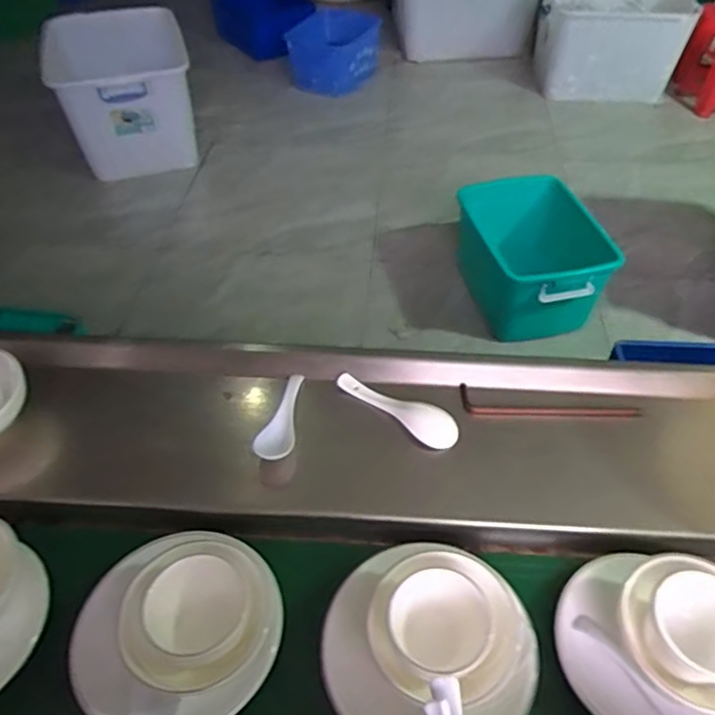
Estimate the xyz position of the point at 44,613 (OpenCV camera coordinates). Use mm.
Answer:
(-262, 215, 510)

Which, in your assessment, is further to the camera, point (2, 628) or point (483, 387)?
point (483, 387)

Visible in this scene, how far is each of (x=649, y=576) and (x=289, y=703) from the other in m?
0.307

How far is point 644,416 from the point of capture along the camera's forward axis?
60.9 centimetres

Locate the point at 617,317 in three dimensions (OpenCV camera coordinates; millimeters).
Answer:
(873, -135, 1976)

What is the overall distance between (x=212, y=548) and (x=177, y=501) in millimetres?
85

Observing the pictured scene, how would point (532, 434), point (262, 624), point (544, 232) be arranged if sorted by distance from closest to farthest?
1. point (262, 624)
2. point (532, 434)
3. point (544, 232)

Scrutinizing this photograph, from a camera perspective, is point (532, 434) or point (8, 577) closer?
point (8, 577)

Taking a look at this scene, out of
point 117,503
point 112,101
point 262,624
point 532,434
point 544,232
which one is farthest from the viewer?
point 112,101

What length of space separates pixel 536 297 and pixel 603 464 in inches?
47.44

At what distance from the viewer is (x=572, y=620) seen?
0.489 meters

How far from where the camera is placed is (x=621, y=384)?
627 millimetres

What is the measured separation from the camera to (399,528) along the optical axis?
543 mm

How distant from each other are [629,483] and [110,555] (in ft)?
1.611

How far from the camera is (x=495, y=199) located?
1.939 meters

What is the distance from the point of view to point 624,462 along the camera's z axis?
0.589 meters

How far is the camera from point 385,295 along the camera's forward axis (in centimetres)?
204.9

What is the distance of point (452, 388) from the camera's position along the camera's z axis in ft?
2.069

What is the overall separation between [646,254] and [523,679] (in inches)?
82.22

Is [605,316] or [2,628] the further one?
[605,316]

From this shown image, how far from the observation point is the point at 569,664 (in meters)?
0.465

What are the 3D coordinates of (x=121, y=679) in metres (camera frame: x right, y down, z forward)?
(-0.183, 0.251, 0.472)

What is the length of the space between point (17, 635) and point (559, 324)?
168.0 centimetres
